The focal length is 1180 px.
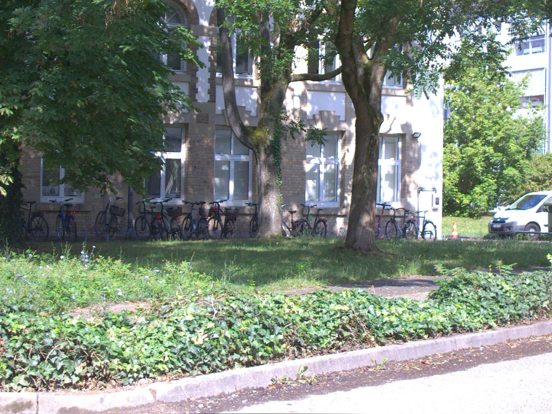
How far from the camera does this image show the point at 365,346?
31.5 feet

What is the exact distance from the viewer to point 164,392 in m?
7.54

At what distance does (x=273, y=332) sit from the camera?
8.71 meters

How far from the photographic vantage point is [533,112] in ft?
185

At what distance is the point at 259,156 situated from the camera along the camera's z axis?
34.9 m

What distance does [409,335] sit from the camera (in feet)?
33.2

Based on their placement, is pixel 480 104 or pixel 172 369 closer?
pixel 172 369

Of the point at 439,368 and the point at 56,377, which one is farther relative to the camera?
the point at 439,368

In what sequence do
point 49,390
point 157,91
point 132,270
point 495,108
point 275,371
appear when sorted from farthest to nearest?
point 495,108 > point 157,91 > point 132,270 > point 275,371 > point 49,390

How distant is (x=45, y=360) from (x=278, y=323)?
2.04 m

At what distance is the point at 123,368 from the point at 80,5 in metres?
9.06

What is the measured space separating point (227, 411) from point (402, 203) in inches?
1143

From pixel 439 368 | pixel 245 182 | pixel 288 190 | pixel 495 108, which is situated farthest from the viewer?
pixel 495 108

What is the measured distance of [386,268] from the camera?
18.0 m

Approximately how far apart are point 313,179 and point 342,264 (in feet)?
58.7

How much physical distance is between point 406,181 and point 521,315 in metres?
25.3

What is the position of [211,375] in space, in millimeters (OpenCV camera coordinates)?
(-433, 1125, 7949)

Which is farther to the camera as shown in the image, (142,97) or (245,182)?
(245,182)

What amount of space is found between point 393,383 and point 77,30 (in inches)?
441

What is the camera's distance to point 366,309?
968 cm

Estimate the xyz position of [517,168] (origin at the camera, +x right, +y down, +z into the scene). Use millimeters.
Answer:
(10488, -1640, 51569)

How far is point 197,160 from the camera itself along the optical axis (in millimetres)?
33668

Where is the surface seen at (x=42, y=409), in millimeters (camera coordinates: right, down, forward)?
(-1419, 1221, 7167)
